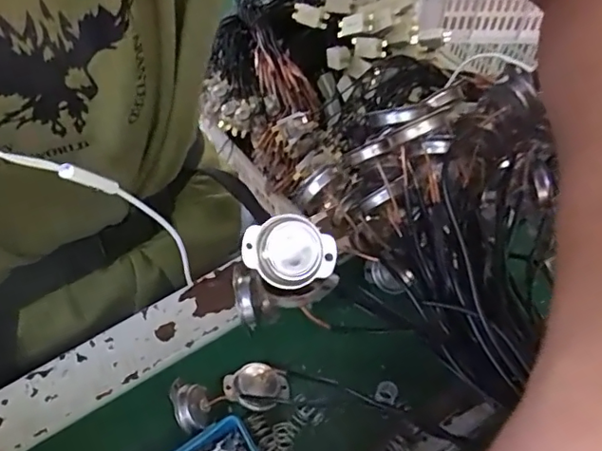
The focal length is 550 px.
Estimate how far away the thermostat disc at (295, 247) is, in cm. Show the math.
Opposite edges: (241, 252), (337, 252)
True span ~ 3.8 cm
Span in the image = 337 - 241 = 96 px
Depth = focal length * true span / span in the image = 550 * 3.8 / 96 = 21.8 cm
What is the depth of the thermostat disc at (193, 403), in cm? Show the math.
Opposite edges: (190, 382), (190, 434)
True span ~ 2.7 cm
Span in the image = 434 - 382 = 52 px
Depth = focal length * true span / span in the image = 550 * 2.7 / 52 = 28.6 cm
